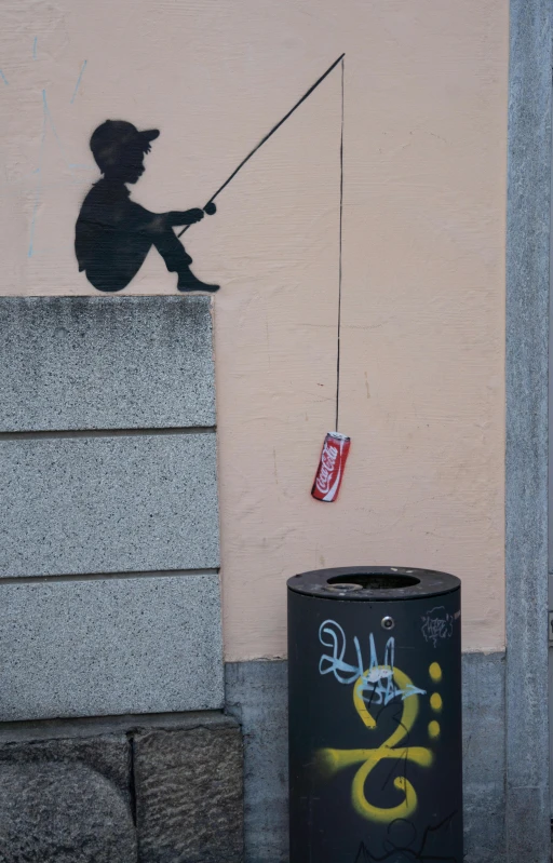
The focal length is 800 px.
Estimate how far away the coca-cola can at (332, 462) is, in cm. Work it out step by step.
Endpoints: (340, 433), (323, 502)
True size ≈ 28.4 cm
Size in pixels = √((340 - 323)² + (502 - 433)²) = 71 px
Depth = focal length × true size / size in pixels = 800 × 28.4 / 71 = 320.0 cm
